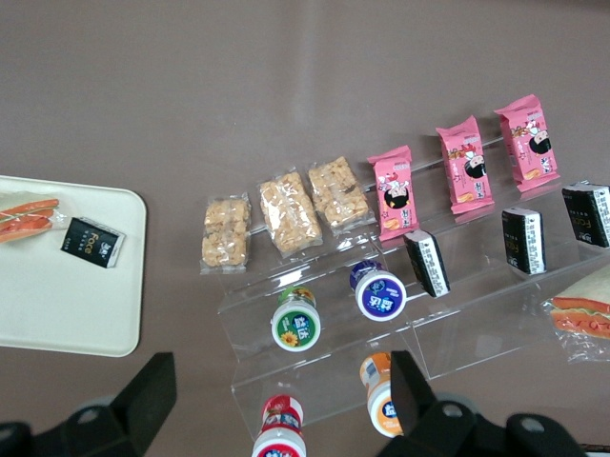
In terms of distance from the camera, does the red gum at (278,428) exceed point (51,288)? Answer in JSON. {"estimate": false}
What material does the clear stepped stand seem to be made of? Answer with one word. Plastic
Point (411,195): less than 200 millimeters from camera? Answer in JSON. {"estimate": false}
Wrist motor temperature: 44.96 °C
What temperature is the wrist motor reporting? 44.96 °C
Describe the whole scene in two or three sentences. Packaged snacks, small round-lidded bottles and dark little packs are arranged on and around a clear stepped display stand on a plain grey-brown surface. To the left, a white tray holds a wrapped sandwich and a dark pack. Two black gripper fingers reach in from the bottom of the view.
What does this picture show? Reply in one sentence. It shows a robot gripper's view of snacks and small bottles set out on a clear display stand, with a white tray off to the left.
